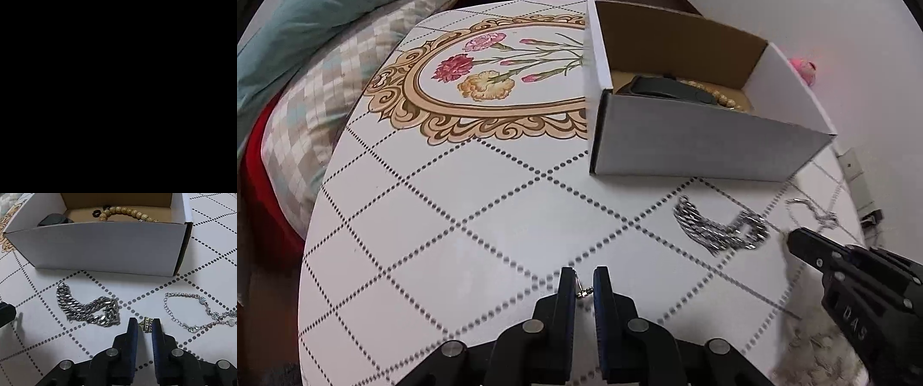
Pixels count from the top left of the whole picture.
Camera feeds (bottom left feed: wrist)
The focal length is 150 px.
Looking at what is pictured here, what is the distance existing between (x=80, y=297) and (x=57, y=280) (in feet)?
0.129

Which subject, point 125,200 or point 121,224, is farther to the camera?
point 125,200

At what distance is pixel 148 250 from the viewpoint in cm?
11.1

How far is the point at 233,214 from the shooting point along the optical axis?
0.541 feet

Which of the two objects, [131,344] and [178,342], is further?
[178,342]

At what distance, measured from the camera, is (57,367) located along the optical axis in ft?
0.226

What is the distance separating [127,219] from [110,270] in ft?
0.261

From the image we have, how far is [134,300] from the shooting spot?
5.50 inches

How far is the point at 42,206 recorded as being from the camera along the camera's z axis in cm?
16.1

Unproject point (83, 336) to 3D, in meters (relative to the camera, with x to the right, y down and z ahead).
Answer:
(-0.034, 0.043, 0.134)

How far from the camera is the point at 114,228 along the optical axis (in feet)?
0.314

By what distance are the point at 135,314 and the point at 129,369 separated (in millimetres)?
67

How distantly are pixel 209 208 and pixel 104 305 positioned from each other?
0.678 feet

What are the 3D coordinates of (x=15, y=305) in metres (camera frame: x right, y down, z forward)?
(-0.134, 0.021, 0.162)

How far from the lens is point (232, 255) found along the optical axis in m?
0.139

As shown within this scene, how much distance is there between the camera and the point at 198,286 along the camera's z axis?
5.24 inches

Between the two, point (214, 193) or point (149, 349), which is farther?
point (214, 193)
